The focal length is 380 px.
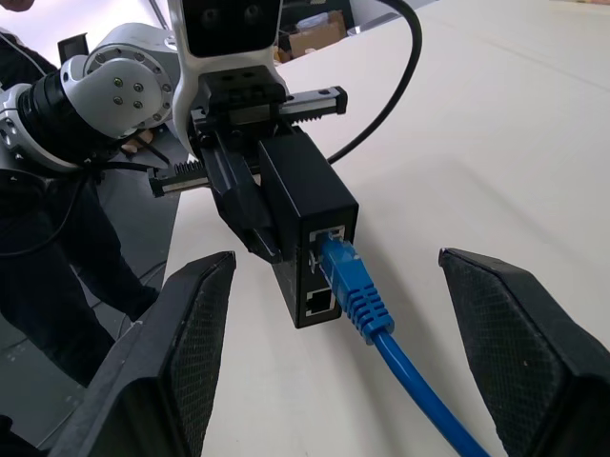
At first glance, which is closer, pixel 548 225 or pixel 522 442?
pixel 522 442

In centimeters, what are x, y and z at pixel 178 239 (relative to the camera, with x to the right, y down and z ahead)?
(-10.7, 1.0, 33.2)

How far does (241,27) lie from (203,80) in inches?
1.06

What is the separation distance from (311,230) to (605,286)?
6.60 inches

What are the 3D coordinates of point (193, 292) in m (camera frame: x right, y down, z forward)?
(-0.021, 0.012, 0.072)

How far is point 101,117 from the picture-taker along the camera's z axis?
0.760ft

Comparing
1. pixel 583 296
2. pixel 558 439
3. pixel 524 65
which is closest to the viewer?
pixel 558 439

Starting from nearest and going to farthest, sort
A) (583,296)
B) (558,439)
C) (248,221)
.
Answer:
(558,439) → (248,221) → (583,296)

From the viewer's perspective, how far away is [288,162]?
0.425 ft

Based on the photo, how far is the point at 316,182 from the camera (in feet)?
0.407

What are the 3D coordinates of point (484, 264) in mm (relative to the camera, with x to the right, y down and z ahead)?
(40, 8, 82)

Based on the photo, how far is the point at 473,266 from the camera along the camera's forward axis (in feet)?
0.279

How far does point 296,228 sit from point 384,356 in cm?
4.4

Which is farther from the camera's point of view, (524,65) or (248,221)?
(524,65)

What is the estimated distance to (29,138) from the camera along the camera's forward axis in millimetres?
232

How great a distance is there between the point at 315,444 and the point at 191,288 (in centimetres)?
13.6

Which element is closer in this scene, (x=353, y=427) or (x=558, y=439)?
(x=558, y=439)

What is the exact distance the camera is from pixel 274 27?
0.511ft

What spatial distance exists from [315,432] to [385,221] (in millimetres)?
147

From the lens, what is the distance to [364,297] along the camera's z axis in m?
0.099

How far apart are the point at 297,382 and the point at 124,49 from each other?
21.0 centimetres

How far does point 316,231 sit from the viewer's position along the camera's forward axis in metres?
0.116

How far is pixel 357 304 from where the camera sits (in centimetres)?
9.8
